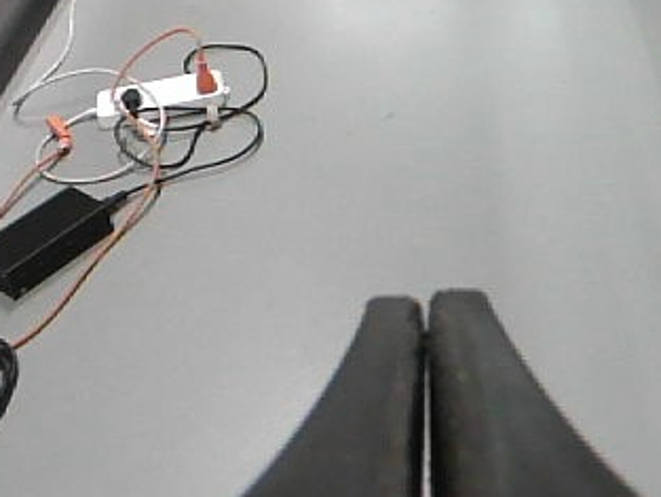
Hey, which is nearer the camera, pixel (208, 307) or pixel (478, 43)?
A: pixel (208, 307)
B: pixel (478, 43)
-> A
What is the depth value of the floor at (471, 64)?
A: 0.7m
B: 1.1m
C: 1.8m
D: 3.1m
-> C
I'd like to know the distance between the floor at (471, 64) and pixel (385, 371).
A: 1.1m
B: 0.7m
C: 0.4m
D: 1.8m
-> D
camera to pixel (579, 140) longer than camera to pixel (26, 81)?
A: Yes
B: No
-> B
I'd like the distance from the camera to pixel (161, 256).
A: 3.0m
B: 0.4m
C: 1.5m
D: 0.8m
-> C
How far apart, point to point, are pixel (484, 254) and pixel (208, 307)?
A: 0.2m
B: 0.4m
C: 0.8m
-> B
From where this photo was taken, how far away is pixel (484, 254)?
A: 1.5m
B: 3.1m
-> A
